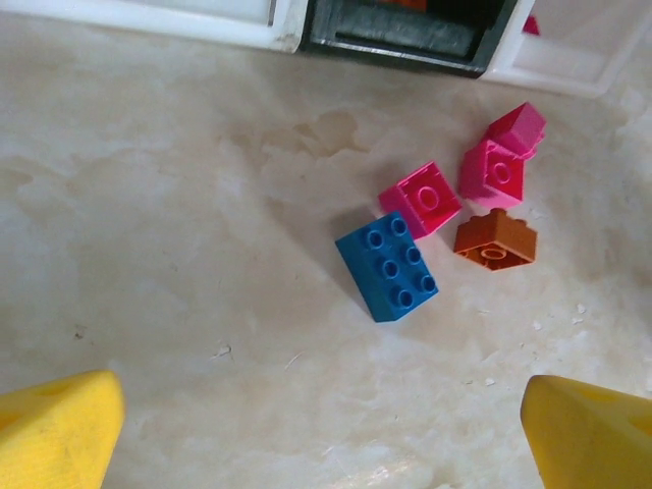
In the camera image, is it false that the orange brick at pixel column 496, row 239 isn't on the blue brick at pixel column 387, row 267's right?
yes
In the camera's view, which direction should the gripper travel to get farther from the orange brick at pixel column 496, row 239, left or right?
left
